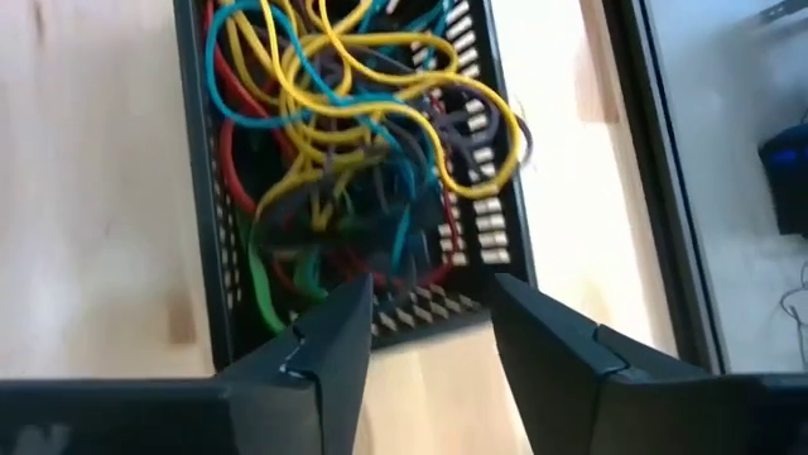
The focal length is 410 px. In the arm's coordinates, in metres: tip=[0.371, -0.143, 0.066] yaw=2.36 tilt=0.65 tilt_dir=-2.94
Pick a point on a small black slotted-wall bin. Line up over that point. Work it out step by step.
Small black slotted-wall bin: pixel (229, 271)
Spot straight below the gripper: (382, 294)
Error right in the image ≈ -0.053 m
Error up in the image ≈ 0.007 m
Image right, in the arm's axes = (cos(yaw), sin(yaw)) = (cos(2.36), sin(2.36)) = (-0.710, 0.704)
Image up, in the arm's axes = (-sin(yaw), cos(yaw)) = (-0.704, -0.710)
Move = error right · image right + error up · image up = -0.053 · (-0.710, 0.704) + 0.007 · (-0.704, -0.710) = (0.033, -0.042) m
Target = tip + move = (0.371, -0.143) + (0.033, -0.042) = (0.404, -0.185) m
Distance to move = √(0.033² + (-0.042)²) = 0.053 m
Lined up already (within 0.02 m)? 0.053 ≥ 0.02, so no
